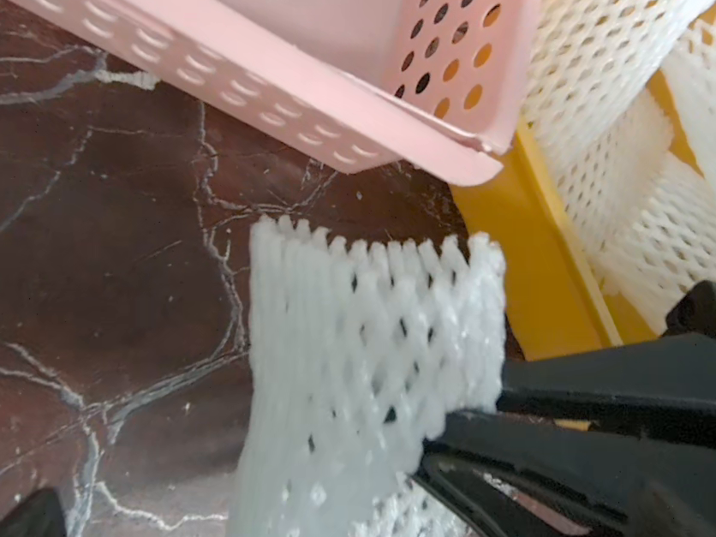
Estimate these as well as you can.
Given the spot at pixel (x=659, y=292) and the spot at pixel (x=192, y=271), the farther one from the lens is the spot at pixel (x=659, y=292).
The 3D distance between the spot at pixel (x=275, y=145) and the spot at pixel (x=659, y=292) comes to 6.6 in.
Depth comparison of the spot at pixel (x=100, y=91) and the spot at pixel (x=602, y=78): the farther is the spot at pixel (x=602, y=78).
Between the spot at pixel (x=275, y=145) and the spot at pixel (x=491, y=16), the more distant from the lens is the spot at pixel (x=275, y=145).
